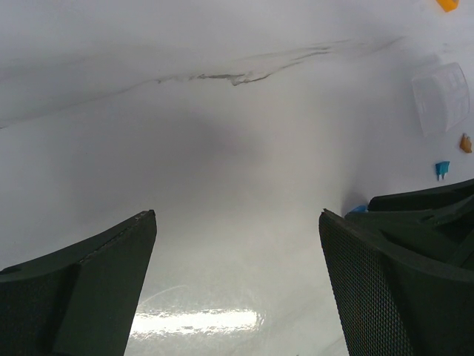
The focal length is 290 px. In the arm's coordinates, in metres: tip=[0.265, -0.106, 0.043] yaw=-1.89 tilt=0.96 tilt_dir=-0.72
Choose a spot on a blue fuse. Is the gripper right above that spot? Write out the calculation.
Blue fuse: pixel (443, 166)
Going straight down, the gripper lands at: (198, 206)
Offset right in the picture ~ 0.271 m
Offset up in the picture ~ 0.027 m
Picture right, in the arm's axes = (cos(yaw), sin(yaw)) = (cos(-1.89), sin(-1.89)) = (-0.314, -0.949)
Picture up, in the arm's axes = (-sin(yaw), cos(yaw)) = (0.949, -0.314)
Move = offset right * picture right + offset up * picture up = 0.271 * (-0.314, -0.949) + 0.027 * (0.949, -0.314) = (-0.059, -0.266) m
Goal = tip + move = (0.265, -0.106) + (-0.059, -0.266) = (0.206, -0.372) m
Distance to move = sqrt((-0.059)**2 + (-0.266)**2) = 0.272 m
Lined up (within 0.02 m)? 0.272 >= 0.02, so no
